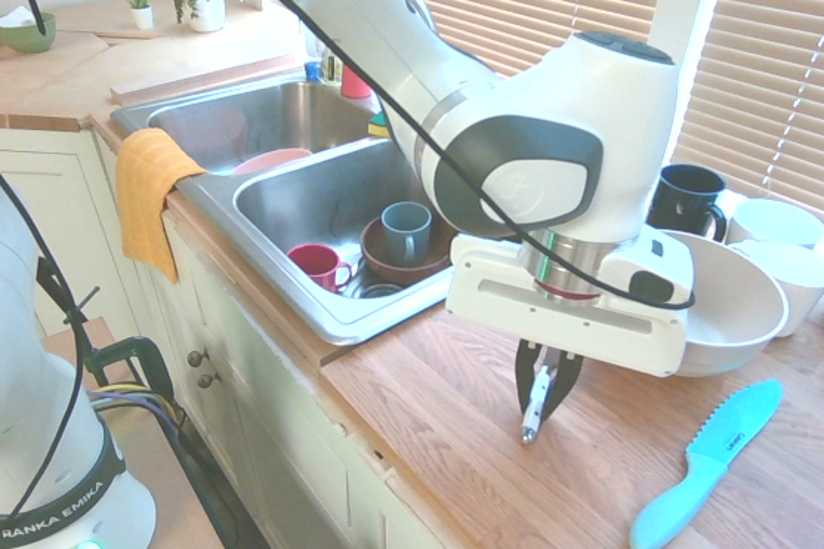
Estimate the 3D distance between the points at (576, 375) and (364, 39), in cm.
33.1
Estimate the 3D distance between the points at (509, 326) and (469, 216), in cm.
17.1
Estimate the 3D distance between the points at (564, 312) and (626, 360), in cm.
6.3
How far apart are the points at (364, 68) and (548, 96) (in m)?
0.14
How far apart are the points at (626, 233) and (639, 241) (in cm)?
2.4
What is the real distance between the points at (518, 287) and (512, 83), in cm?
18.3
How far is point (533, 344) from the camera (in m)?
0.52
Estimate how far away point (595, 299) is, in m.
0.46
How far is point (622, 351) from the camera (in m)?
0.47
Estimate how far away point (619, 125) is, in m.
0.37
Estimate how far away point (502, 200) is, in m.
0.36
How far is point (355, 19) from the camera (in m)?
0.40
